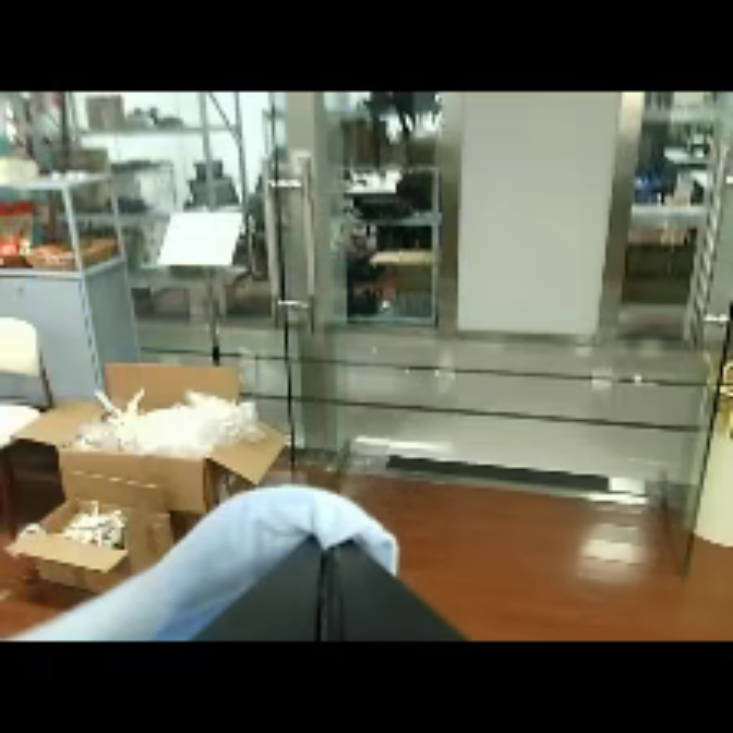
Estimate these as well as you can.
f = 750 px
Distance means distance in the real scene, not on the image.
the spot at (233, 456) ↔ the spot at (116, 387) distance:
0.58 metres
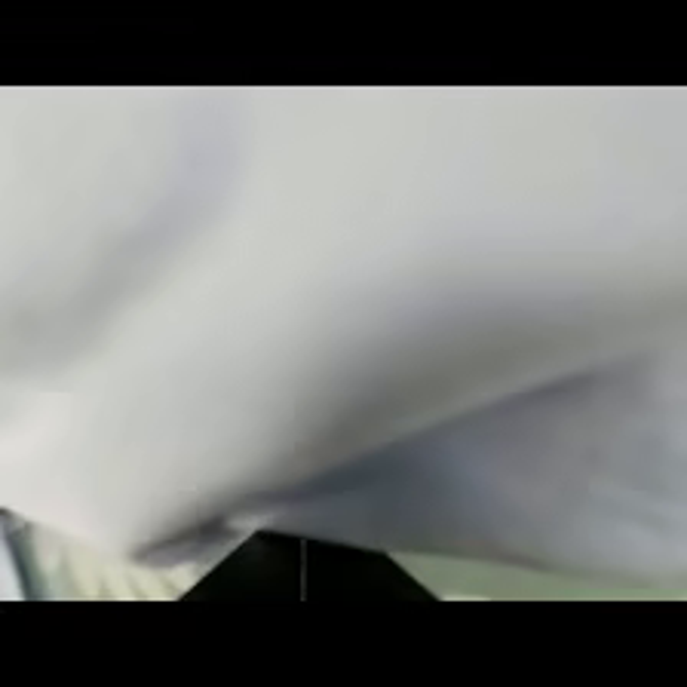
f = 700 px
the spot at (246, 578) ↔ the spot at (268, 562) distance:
0.01 metres
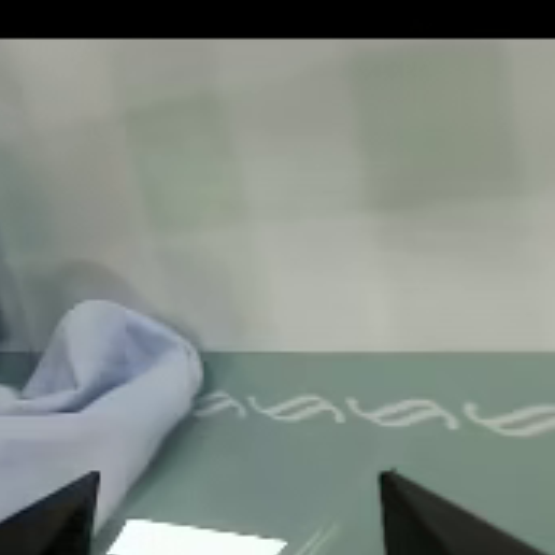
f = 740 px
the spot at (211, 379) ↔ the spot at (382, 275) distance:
0.08 metres
